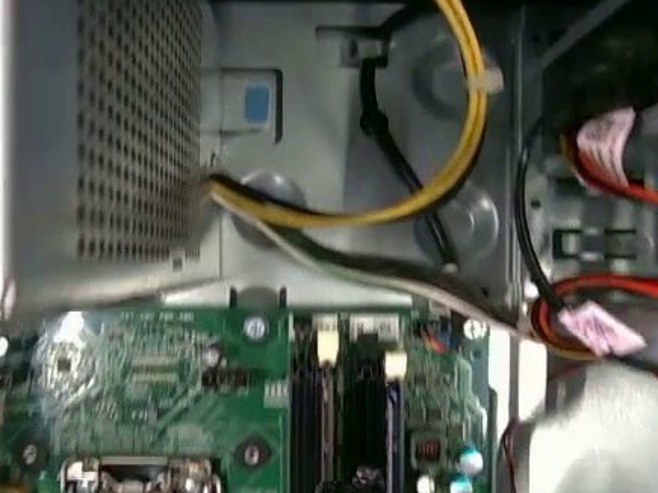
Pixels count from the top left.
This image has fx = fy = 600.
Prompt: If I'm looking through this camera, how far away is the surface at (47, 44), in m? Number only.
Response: 0.069

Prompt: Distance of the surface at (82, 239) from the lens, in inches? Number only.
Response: 3.1

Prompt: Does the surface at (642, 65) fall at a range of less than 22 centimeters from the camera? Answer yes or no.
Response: Yes.

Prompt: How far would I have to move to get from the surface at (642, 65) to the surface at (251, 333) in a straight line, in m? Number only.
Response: 0.135

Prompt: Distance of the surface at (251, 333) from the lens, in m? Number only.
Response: 0.200

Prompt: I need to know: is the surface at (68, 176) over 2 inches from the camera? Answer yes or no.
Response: Yes.

